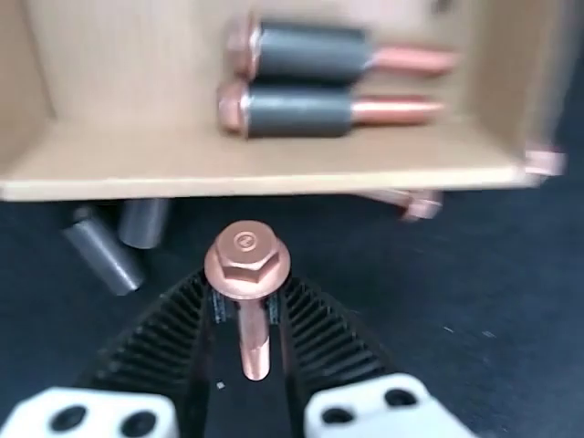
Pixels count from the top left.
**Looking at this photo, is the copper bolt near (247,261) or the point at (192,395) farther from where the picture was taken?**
the copper bolt near (247,261)

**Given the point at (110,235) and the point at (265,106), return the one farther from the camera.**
the point at (110,235)

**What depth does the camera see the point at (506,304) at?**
approx. 174 millimeters

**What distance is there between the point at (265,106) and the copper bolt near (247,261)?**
approx. 48 millimeters

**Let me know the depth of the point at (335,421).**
approx. 74 millimeters

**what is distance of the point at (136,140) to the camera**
approx. 134 millimeters

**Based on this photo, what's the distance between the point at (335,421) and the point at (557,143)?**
approx. 120 millimeters

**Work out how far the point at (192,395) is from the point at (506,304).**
approx. 143 millimeters

